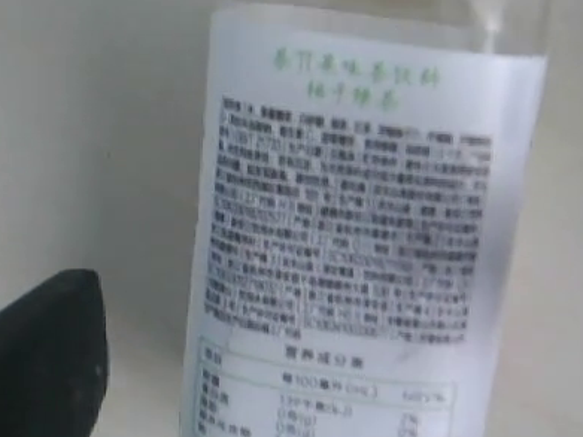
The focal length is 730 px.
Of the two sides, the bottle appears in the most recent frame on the right.
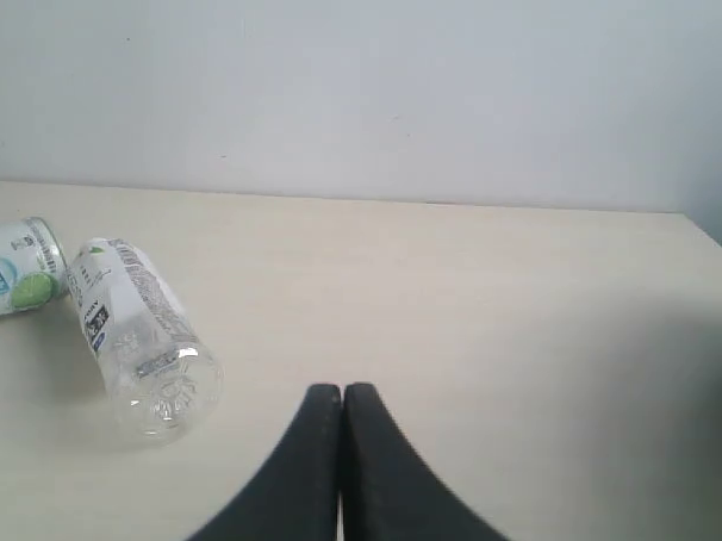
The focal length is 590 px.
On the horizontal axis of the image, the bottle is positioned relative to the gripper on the left.
